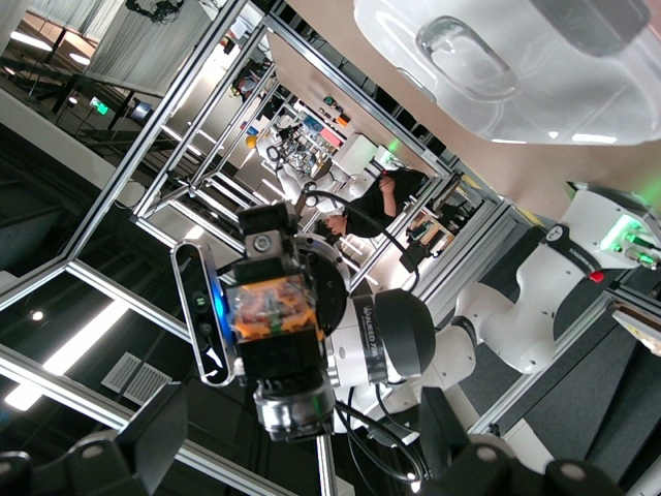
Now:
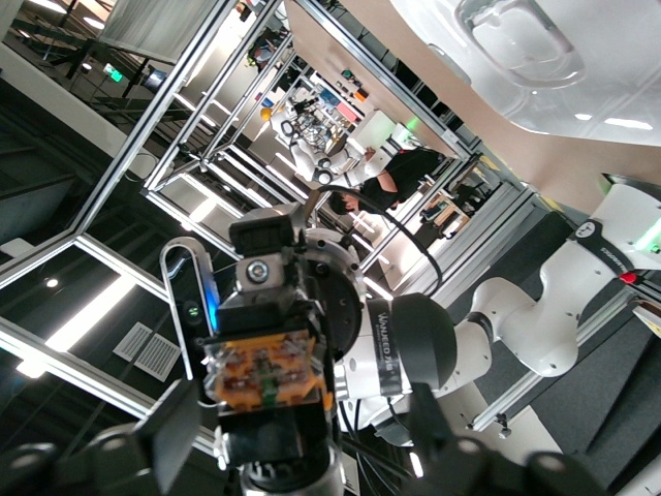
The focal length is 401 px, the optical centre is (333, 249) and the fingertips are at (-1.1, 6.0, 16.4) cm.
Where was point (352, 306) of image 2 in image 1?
[339, 289]
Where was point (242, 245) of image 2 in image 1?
[247, 227]
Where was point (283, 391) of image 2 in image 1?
[286, 321]
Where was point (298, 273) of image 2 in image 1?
[293, 247]
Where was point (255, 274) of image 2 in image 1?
[260, 245]
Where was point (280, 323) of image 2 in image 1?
[282, 272]
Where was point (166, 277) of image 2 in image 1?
[177, 270]
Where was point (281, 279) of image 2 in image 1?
[280, 249]
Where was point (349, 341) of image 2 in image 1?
[337, 319]
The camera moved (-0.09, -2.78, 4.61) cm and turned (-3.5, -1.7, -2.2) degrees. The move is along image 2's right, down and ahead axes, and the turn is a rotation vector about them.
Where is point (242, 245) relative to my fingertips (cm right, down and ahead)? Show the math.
Match in image 1: (247, 227)
Lens distortion: small
Corrected for the turn = (247, 227) rotated by (3.5, 1.7, 2.2) degrees = (260, 199)
Disparity in y = 199 - 245 = -46 px
Pixels from centre = 199 - 249 = -50 px
Depth = (focal length * move down - pixels from centre * move ahead) / disparity = (401 * (-2.78) - (-50) * 4.61) / (-46) = (-1114.78 - (-230.5)) / (-46) = -884.28 / (-46) = 19.2 cm
Right of the camera = (x - centre x) * depth / focal length = (242 - 333) * 19.2 / 401 = -4.4 cm
Down from the camera = (y - centre y) * depth / focal length = (245 - 249) * 19.2 / 401 = -0.2 cm
From the fingertips = (right, down, depth) - fingertips = (-4.4, -0.2, 19.2) - (-1.1, 6.0, 16.4) = (-3.3, -6.2, 2.8) cm
Between the fingers? no
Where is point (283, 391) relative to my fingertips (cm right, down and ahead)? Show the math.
Match in image 1: (286, 321)
Lens distortion: small
Corrected for the turn = (286, 321) rotated by (3.5, 1.7, 2.2) degrees = (296, 294)
Disparity in y = 294 - 391 = -97 px
Pixels from centre = 294 - 249 = 45 px
Depth = (focal length * move down - pixels from centre * move ahead) / disparity = (401 * (-2.78) - 45 * 4.61) / (-97) = (-1114.78 - 207.45) / (-97) = -1322.23 / (-97) = 13.6 cm
Right of the camera = (x - centre x) * depth / focal length = (283 - 333) * 13.6 / 401 = -1.7 cm
Down from the camera = (y - centre y) * depth / focal length = (391 - 249) * 13.6 / 401 = 4.8 cm
From the fingertips = (right, down, depth) - fingertips = (-1.7, 4.8, 13.6) - (-1.1, 6.0, 16.4) = (-0.6, -1.2, -2.8) cm
Between the fingers? maybe
